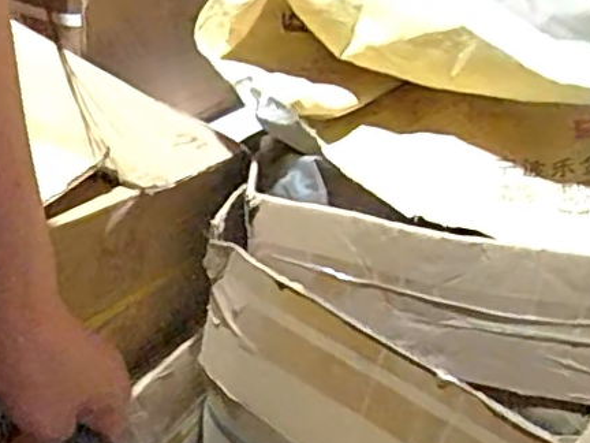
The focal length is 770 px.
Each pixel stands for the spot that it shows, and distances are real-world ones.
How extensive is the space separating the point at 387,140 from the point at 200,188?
163 millimetres

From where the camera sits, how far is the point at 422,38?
56.8 cm

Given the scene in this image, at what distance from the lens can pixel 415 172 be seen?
25.27 inches

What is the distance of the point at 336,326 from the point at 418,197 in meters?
0.151

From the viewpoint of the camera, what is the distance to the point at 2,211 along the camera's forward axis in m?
0.375

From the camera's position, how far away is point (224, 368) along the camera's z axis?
0.633 m

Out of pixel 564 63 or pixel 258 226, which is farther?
pixel 564 63

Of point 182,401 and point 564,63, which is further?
point 564,63

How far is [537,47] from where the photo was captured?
33.90 inches

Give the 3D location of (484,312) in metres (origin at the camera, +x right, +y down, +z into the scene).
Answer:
(0.131, 0.063, 0.530)

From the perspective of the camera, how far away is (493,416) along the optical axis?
1.596 feet

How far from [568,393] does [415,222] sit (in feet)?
0.544

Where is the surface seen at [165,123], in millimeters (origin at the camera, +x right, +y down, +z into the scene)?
(-108, -81, 652)

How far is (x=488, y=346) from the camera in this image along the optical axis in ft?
1.778

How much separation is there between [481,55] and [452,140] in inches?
3.58

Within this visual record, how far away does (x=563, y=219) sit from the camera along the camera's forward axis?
0.563 m

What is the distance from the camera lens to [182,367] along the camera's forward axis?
64.9 cm

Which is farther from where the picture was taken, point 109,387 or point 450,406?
point 450,406

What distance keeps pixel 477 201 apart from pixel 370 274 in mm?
120

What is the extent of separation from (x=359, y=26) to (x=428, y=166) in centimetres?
12.3

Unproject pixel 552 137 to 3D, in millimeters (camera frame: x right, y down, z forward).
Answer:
(201, -65, 608)

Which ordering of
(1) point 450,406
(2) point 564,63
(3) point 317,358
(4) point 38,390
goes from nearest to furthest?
(4) point 38,390 → (1) point 450,406 → (3) point 317,358 → (2) point 564,63

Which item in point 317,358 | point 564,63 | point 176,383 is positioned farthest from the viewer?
point 564,63
